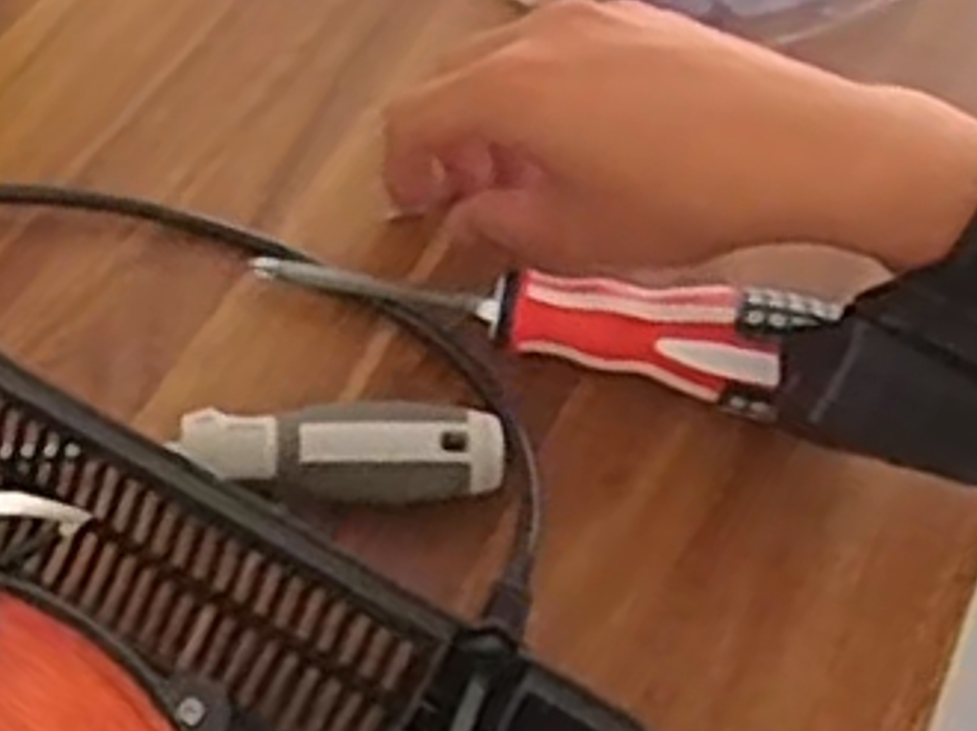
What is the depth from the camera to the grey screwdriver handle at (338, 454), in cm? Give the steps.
Edge pixels: (169, 448), (507, 448)
Real span across the line of sight ≈ 9.1 cm
Span in pixels = 507 - 169 = 338 px
Focal length ≈ 1660 px
Distance from the camera = focal length * real span / span in pixels = 1660 * 9.1 / 338 = 44.7 cm
